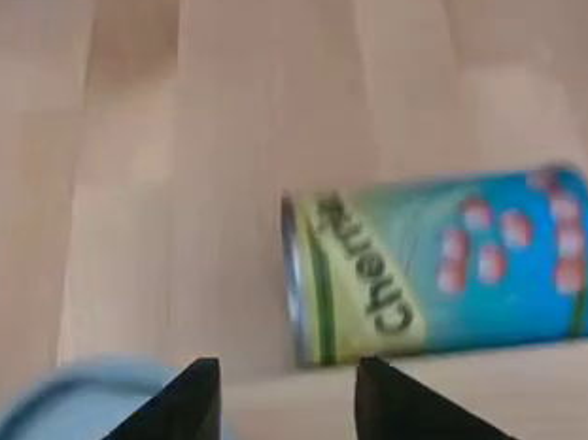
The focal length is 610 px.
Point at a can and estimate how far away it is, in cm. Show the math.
Position in the image: (456, 265)
Endpoints: (439, 180), (458, 351)
Apparent span = √((458 − 439)² + (351 − 180)²) = 172 px
Physical span ≈ 5.7 cm
Depth = focal length × physical span / apparent span = 610 × 5.7 / 172 = 20.2 cm
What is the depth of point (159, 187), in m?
0.284
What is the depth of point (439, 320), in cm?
19.1
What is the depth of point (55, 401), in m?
0.151
